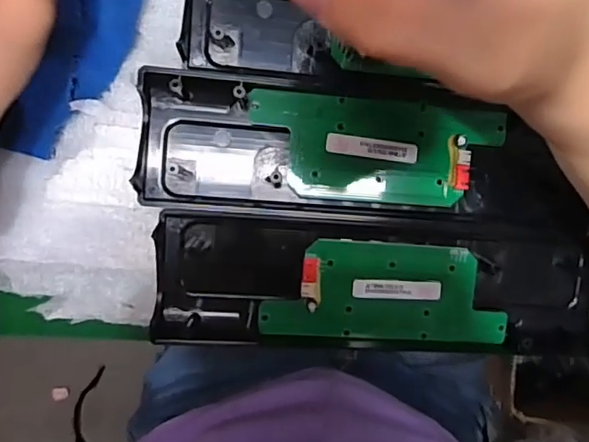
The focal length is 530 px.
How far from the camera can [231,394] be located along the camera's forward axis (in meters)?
0.46

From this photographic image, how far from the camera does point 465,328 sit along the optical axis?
11.39 inches

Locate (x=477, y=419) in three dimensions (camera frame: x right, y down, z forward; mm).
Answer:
(182, 197, 508)

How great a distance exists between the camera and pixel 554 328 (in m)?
0.30

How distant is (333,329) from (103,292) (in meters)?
0.12

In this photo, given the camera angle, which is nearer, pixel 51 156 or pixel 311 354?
pixel 51 156

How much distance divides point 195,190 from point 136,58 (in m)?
0.07

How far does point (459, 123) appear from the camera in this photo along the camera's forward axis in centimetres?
28.0

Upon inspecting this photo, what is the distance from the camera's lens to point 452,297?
287 millimetres

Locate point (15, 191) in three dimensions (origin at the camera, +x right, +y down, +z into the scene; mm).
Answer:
(-140, -15, 292)

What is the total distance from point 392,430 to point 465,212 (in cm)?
21.0

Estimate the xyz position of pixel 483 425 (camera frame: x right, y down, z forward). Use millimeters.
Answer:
(192, 207, 517)

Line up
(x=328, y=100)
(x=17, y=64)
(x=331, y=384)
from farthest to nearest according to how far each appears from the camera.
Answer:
(x=331, y=384) → (x=328, y=100) → (x=17, y=64)

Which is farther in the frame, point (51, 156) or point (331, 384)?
point (331, 384)

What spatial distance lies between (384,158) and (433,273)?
0.07 meters

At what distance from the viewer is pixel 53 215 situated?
0.963ft

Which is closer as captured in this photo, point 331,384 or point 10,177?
point 10,177

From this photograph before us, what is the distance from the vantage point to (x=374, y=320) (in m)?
0.29

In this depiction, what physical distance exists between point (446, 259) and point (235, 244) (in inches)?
4.56

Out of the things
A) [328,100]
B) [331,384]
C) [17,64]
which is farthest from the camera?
[331,384]

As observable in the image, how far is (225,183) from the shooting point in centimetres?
28.9

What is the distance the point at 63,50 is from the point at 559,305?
0.30 meters

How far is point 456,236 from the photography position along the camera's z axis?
29.5cm
